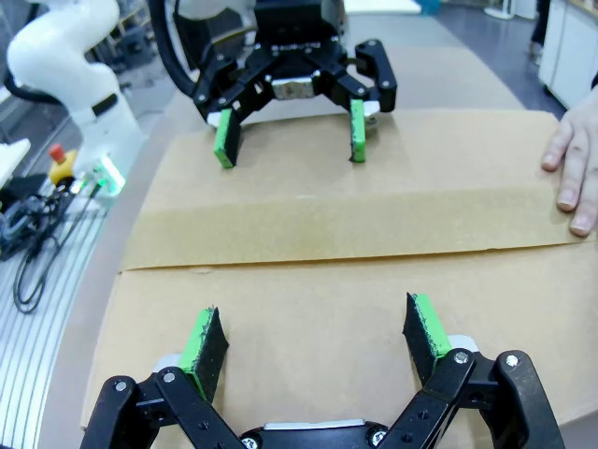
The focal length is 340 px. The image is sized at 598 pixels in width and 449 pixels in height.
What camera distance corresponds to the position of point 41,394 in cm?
37.5

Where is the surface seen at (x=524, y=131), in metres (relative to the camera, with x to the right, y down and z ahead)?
(0.177, -0.079, 0.219)

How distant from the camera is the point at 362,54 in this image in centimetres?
23.2

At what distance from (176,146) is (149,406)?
8.90 inches

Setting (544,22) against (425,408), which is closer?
(425,408)

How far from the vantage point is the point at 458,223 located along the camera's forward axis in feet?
0.587

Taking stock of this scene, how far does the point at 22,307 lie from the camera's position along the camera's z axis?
0.488 metres

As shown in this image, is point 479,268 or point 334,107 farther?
point 334,107

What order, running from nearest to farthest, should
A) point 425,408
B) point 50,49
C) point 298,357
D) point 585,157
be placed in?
point 425,408 → point 298,357 → point 585,157 → point 50,49

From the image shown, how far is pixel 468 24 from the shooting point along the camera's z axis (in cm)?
315.7

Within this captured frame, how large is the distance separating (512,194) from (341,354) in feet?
0.481

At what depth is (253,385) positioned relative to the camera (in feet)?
0.445

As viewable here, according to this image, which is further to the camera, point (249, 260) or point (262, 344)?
point (249, 260)

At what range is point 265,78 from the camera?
0.776 ft

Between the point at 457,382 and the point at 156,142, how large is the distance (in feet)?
1.683

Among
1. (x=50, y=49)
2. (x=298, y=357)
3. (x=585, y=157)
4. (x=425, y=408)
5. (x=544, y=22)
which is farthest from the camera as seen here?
(x=544, y=22)

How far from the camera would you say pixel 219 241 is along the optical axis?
0.637 feet

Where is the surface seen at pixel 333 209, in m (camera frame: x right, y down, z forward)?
(0.020, -0.013, 0.197)

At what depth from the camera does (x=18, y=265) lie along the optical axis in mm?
558

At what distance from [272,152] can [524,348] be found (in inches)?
7.84

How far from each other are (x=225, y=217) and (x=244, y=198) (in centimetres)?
1.8

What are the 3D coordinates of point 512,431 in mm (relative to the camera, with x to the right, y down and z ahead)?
(57, 54, 68)

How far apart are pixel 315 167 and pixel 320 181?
0.043ft
